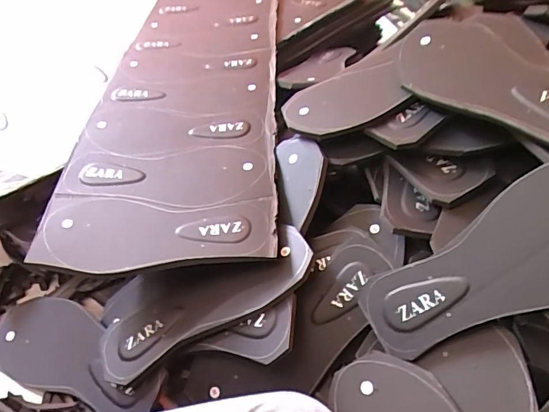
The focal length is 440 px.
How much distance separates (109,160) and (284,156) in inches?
8.82

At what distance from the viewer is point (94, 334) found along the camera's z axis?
1.679 ft

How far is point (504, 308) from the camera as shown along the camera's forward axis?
0.373 m

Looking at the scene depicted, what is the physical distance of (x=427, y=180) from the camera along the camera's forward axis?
474mm

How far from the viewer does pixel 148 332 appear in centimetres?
47.7

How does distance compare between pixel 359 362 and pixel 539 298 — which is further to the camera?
pixel 359 362

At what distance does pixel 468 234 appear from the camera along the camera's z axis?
399 mm

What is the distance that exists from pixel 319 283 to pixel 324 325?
4.4cm

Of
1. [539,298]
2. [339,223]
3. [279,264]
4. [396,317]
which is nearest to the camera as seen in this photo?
[539,298]

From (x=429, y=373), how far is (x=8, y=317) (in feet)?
1.645

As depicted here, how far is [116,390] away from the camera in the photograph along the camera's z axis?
46.1 centimetres

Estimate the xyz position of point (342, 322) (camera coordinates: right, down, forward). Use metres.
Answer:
(0.069, 0.119, 0.454)

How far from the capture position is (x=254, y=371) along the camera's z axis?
470 mm

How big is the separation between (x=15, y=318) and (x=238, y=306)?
307mm

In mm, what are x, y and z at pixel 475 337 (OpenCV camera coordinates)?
(179, 116, 400)

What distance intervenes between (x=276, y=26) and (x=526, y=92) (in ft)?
1.476

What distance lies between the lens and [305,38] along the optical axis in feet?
2.509

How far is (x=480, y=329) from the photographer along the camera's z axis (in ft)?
1.316

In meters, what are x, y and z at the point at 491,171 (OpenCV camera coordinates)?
(0.218, -0.035, 0.446)

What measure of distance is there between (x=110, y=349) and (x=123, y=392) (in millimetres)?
47

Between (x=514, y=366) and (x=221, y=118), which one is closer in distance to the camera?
(x=514, y=366)

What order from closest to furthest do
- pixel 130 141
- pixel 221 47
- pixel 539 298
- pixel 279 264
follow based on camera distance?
pixel 539 298 → pixel 279 264 → pixel 130 141 → pixel 221 47

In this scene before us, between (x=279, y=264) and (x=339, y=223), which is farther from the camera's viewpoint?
(x=339, y=223)
